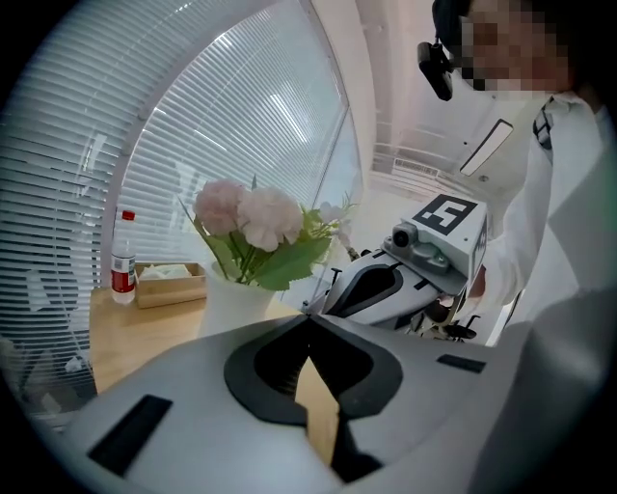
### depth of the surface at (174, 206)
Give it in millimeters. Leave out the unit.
348

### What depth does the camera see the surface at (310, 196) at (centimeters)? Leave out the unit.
109.9

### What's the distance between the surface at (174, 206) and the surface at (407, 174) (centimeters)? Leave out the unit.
347.4

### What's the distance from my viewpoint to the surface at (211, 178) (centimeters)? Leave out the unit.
42.7

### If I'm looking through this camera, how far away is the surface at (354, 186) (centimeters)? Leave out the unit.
211.8

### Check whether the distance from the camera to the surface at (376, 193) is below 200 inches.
Yes

